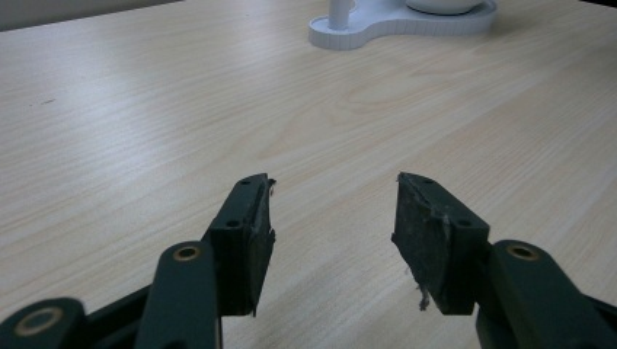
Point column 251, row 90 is 0.0 centimeters above the work surface.
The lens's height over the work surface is 12.1 centimeters.
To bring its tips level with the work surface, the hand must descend 3.8 centimeters.
